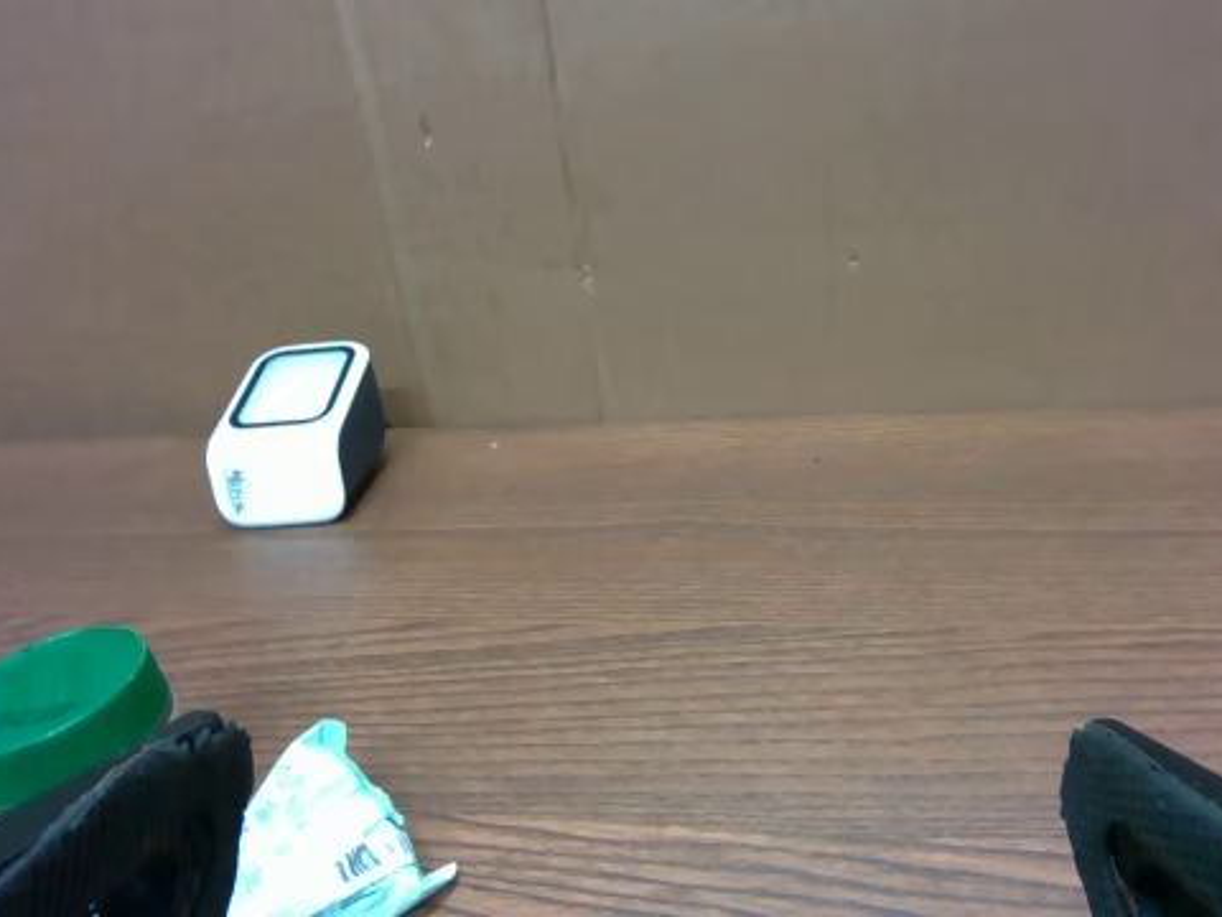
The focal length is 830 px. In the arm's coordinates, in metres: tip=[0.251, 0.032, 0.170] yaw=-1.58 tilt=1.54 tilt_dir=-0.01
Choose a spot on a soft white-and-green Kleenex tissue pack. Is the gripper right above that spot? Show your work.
Soft white-and-green Kleenex tissue pack: pixel (327, 849)
Where the gripper would land: below the image
Error right in the image ≈ -0.132 m
Error up in the image ≈ 0.118 m
Image right, in the arm's axes = (cos(yaw), sin(yaw)) = (cos(-1.58), sin(-1.58)) = (-0.009, -1.000)
Image up, in the arm's axes = (-sin(yaw), cos(yaw)) = (1.000, -0.009)
Move = error right × image right + error up × image up = -0.132 × (-0.009, -1.000) + 0.118 × (1.000, -0.009) = (0.119, 0.131) m
Target = tip + move = (0.251, 0.032) + (0.119, 0.131) = (0.370, 0.163) m
Distance to move = √(0.119² + 0.131²) = 0.177 m
Lined up (within 0.02 m)? 0.177 ≥ 0.02, so no
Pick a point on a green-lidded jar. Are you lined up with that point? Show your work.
Green-lidded jar: pixel (64, 701)
Where the gripper would land: below the image
Error right in the image ≈ -0.215 m
Error up in the image ≈ 0.137 m
Image right, in the arm's axes = (cos(yaw), sin(yaw)) = (cos(-1.58), sin(-1.58)) = (-0.009, -1.000)
Image up, in the arm's axes = (-sin(yaw), cos(yaw)) = (1.000, -0.009)
Move = error right × image right + error up × image up = -0.215 × (-0.009, -1.000) + 0.137 × (1.000, -0.009) = (0.139, 0.214) m
Target = tip + move = (0.251, 0.032) + (0.139, 0.214) = (0.390, 0.246) m
Distance to move = √(0.139² + 0.214²) = 0.255 m
Lined up (within 0.02 m)? 0.255 ≥ 0.02, so no
